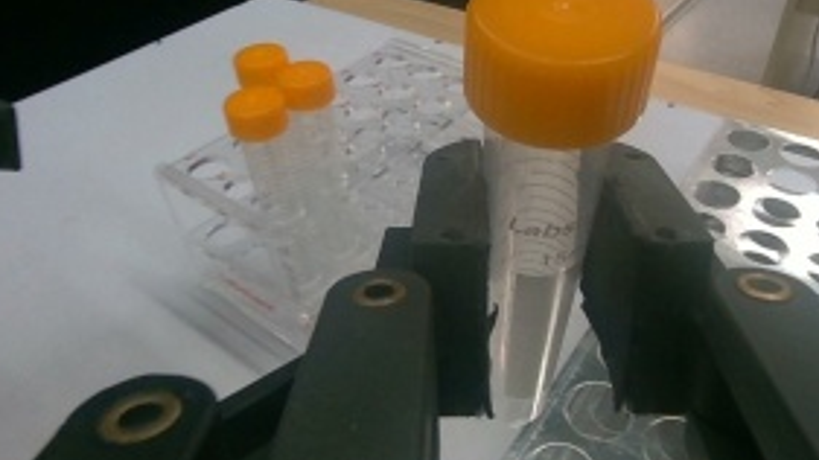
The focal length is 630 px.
For someone facing the camera, would it be right to tell them the orange screw cap at column 255, row 112 is on their left compared to the orange-capped tube at column 563, row 18?
No.
If the orange screw cap at column 255, row 112 and the orange-capped tube at column 563, row 18 were packed into a tray keeping their left-to-right order from the photo, which end would the orange screw cap at column 255, row 112 go in, left or right?
Left.
To bring the camera into contact with one of the orange screw cap at column 255, row 112 or the orange-capped tube at column 563, row 18, which needs less travel?
The orange-capped tube.
